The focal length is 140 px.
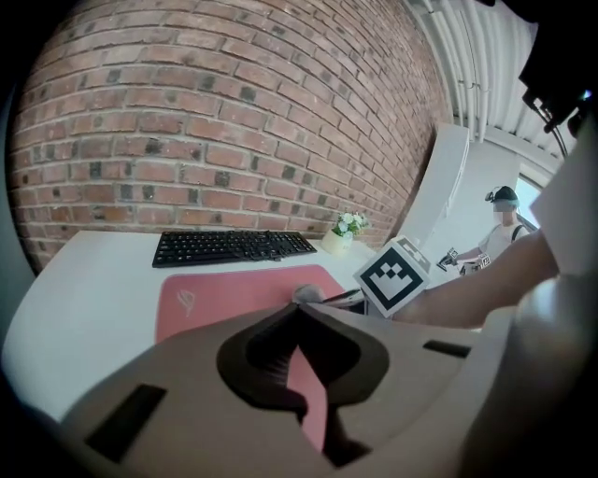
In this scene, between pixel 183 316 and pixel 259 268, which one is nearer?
pixel 183 316

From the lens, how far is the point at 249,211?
0.43 metres

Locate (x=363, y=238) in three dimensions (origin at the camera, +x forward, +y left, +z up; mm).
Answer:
(909, -453, -14)

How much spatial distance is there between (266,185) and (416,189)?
54.77 inches

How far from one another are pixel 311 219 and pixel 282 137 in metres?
0.33

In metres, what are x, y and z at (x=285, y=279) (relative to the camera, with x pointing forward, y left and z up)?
(0.324, 0.027, -0.103)

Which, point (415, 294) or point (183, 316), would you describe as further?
point (183, 316)

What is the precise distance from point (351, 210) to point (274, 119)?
1.772 feet

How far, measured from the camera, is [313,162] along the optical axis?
45.0cm

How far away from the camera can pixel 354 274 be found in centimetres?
16.1

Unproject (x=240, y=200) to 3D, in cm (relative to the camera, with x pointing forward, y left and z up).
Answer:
(39.4, 16.6, 10.7)

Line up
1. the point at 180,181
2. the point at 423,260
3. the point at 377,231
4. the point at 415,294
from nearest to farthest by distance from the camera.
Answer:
the point at 415,294, the point at 423,260, the point at 180,181, the point at 377,231

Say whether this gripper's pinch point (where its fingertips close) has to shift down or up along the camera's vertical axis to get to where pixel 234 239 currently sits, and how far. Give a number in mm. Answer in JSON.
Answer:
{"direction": "up", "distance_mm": 45}

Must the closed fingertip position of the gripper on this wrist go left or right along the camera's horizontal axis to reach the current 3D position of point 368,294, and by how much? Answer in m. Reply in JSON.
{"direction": "right", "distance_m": 0.075}

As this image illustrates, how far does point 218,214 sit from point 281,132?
0.30m

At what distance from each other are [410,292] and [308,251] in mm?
338

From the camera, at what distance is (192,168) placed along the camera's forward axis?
0.28 meters

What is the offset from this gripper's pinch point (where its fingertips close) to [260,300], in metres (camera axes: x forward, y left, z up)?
(0.140, 0.077, -0.068)

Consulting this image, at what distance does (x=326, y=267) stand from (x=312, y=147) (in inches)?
15.61

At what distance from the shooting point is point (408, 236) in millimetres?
999

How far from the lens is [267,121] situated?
12.38 inches

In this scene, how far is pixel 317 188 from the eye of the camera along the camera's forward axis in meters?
0.51

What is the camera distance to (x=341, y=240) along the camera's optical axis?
1.660 feet

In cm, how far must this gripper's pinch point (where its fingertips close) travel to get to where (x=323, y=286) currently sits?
25.5

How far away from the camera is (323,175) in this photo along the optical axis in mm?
496

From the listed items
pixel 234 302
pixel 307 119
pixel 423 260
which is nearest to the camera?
pixel 423 260

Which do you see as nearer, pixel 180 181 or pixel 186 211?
pixel 180 181
